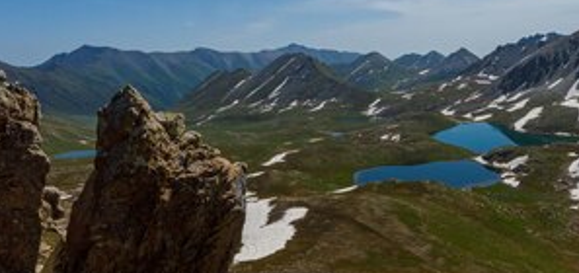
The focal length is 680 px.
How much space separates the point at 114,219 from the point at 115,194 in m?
0.69

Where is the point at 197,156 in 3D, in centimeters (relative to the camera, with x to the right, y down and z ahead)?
(-263, 61, 2060)

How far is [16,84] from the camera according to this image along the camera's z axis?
66.6 feet

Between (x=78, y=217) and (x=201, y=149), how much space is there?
12.6 feet

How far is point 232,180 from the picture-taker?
20.2 metres

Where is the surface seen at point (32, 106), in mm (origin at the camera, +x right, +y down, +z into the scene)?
(-7092, -838, 20242)

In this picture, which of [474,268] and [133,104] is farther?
[474,268]

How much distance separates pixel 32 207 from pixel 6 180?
3.24ft

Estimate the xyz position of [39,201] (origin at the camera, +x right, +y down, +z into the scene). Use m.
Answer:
(-6.67, 1.78, 19.59)

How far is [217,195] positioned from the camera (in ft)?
64.9

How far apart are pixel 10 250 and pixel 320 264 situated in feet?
170

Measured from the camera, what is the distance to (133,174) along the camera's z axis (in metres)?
19.4

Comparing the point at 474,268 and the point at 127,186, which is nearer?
the point at 127,186

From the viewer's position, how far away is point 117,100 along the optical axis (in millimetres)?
20462

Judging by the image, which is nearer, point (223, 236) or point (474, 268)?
point (223, 236)

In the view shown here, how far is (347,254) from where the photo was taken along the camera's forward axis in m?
70.9

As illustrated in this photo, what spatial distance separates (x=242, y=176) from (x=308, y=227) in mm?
60204

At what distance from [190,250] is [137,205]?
1.91 m

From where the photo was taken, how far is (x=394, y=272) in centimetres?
6646

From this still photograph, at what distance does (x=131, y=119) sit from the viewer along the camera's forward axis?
65.6ft

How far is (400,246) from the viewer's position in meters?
72.7
